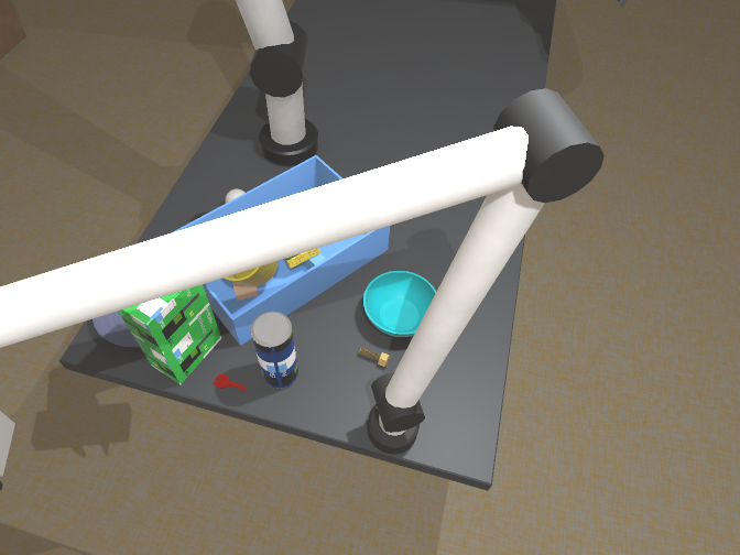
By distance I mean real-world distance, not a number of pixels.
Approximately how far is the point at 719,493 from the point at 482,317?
899 millimetres

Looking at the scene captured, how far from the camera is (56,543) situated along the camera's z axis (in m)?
1.214

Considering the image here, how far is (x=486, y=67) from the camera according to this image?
128.6 cm

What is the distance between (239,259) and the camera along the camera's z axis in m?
0.368

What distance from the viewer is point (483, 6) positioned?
1.443 metres

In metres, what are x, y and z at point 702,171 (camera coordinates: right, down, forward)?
(1.146, -0.369, 1.989)

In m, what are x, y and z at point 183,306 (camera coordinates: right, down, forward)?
(-0.244, 0.038, 0.718)

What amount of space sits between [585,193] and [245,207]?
1350 millimetres

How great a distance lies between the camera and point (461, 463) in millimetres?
757

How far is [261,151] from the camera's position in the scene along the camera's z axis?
1086mm

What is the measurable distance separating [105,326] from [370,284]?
1.358 ft

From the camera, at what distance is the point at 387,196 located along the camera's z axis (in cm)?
36.8

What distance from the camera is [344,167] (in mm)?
1081

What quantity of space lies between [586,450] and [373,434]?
0.863 m

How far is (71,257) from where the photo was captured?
167.6 cm

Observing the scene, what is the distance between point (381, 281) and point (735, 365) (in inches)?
46.80

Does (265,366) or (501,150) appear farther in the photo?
(265,366)

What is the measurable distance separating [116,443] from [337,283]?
820 millimetres

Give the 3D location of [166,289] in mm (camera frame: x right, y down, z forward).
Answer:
(-137, 8, 370)
